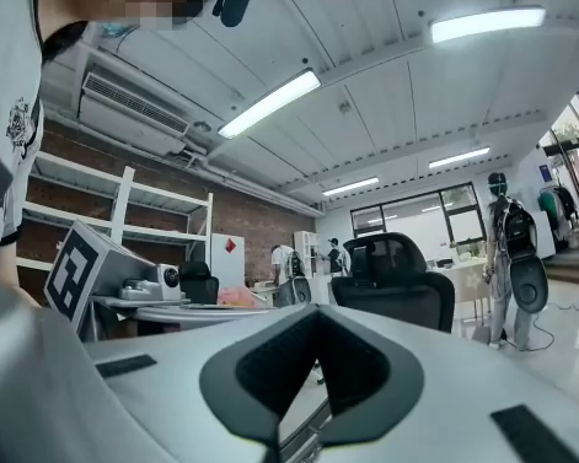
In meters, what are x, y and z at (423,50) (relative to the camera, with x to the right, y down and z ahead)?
(1.065, -1.500, 0.864)

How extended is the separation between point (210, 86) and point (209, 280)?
6.729 ft

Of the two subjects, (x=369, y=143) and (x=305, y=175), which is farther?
(x=305, y=175)

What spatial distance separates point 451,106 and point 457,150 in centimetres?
139.1

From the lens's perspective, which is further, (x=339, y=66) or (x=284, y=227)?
(x=284, y=227)

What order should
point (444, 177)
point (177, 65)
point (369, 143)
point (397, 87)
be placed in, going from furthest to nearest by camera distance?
point (444, 177), point (369, 143), point (397, 87), point (177, 65)

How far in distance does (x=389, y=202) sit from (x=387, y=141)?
2134 mm

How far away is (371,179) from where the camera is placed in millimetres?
3281

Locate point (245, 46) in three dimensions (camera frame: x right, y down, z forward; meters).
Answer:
(-0.464, -1.608, 1.185)

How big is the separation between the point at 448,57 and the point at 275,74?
187.8cm

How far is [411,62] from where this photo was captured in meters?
1.186

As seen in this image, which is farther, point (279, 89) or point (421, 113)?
point (421, 113)

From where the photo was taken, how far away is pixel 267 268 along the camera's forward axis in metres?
3.779

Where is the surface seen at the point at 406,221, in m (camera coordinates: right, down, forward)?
(2.909, -0.198, 4.081)

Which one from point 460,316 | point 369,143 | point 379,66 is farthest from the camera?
point 369,143

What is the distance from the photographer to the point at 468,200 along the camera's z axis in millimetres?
3249

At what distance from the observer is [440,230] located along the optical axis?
11.728ft

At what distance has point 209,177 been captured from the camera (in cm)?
282.6

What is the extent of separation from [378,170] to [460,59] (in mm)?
2554

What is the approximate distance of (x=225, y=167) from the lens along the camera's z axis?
10.705 ft

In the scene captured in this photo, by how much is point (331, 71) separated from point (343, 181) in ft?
9.077

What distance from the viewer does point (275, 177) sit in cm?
376.7

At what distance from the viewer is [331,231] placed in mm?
5032
